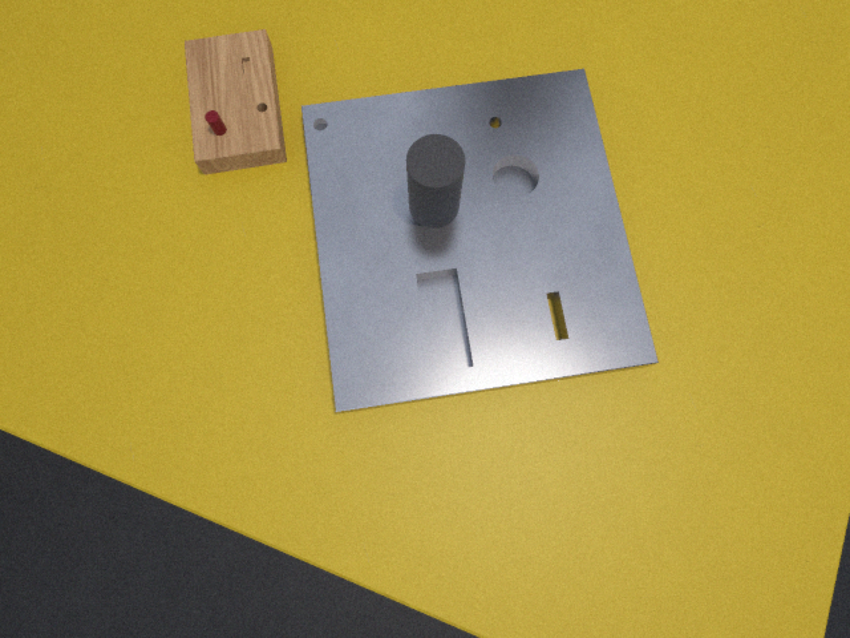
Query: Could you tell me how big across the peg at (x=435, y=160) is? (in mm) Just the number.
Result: 32
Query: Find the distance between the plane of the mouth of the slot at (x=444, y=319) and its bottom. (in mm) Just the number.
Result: 13
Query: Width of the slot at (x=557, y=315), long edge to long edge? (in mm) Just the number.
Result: 8
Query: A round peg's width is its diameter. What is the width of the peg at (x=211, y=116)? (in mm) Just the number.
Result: 9
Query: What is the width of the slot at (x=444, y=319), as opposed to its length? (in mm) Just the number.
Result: 25
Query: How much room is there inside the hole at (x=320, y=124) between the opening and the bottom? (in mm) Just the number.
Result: 6
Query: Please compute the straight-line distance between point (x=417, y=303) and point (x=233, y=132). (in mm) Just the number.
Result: 165
